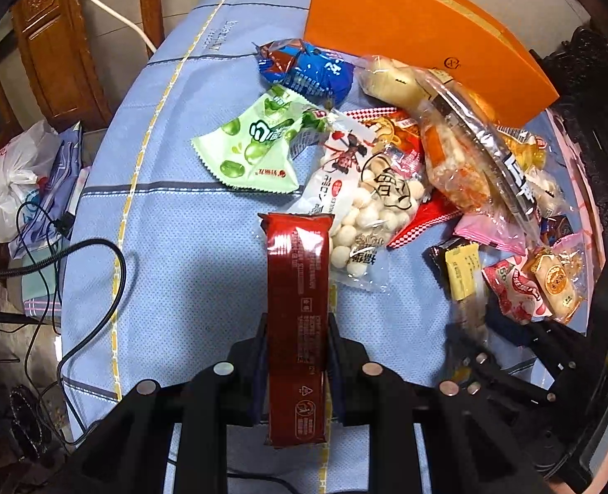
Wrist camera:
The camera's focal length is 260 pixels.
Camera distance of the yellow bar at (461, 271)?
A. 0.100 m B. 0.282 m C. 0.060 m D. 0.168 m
D.
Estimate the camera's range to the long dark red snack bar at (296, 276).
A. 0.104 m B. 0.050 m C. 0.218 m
A.
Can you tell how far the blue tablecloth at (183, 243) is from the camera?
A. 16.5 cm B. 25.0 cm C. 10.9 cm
A.
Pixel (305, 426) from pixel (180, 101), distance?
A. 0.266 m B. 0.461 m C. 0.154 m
A.
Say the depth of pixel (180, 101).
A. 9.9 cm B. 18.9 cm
B.
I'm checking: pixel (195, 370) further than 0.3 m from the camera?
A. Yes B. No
B.
